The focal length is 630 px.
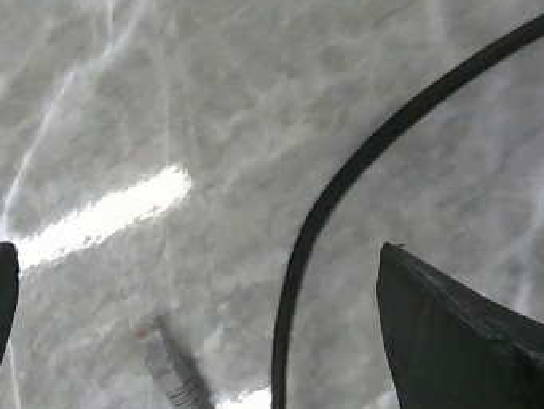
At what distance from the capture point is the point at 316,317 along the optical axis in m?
0.258

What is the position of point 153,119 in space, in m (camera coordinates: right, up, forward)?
(-0.049, 0.035, 0.257)

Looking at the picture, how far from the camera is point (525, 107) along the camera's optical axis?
9.49 inches

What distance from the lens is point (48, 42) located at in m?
0.258

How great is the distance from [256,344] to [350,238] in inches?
2.31

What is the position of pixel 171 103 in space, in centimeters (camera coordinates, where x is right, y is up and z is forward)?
(-4.2, 4.2, 25.5)

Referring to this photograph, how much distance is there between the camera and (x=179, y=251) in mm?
262

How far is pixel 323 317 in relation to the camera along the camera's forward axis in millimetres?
258

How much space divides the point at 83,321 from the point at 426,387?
0.189 m

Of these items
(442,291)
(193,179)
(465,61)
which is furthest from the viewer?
(193,179)

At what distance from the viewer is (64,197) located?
0.869ft

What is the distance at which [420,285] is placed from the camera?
4.72 inches

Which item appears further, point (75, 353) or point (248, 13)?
point (75, 353)

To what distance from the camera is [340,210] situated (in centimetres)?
25.3

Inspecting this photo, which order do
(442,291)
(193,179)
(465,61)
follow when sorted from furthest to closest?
(193,179) → (465,61) → (442,291)

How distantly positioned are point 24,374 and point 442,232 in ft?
0.625

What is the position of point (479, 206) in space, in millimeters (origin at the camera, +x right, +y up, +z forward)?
(79, -1, 247)

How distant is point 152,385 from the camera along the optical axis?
269 millimetres

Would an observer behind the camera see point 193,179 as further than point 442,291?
Yes

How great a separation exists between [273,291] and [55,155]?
0.359 ft

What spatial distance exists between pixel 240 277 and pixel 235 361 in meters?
0.036

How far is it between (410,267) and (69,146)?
18.0 cm

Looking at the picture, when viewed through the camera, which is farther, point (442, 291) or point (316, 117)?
point (316, 117)
